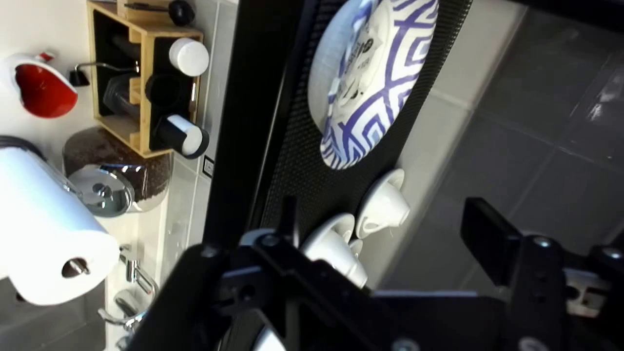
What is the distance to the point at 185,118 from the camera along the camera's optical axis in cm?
74.5

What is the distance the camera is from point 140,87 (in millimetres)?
685

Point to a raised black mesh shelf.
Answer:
[312,180]

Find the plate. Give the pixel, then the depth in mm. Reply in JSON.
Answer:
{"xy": [395, 78], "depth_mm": 305}

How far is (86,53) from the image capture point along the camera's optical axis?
741 mm

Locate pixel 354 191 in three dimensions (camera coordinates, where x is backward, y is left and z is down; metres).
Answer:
(-0.451, -0.051, 0.019)

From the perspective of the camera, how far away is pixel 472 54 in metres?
0.46

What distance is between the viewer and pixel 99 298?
1.20 meters

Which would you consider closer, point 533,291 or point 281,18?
point 533,291

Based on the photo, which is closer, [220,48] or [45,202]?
[45,202]

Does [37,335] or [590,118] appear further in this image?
[37,335]

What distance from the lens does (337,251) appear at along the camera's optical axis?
1.286 ft

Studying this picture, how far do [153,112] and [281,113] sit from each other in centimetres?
55.2

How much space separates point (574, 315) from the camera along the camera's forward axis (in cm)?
11.5

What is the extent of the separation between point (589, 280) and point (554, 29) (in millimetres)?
403

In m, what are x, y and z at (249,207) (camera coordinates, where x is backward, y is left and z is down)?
(-0.283, 0.050, 0.025)

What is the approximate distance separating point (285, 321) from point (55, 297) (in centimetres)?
64.6

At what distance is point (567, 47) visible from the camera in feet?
1.33

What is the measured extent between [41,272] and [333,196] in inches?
18.66
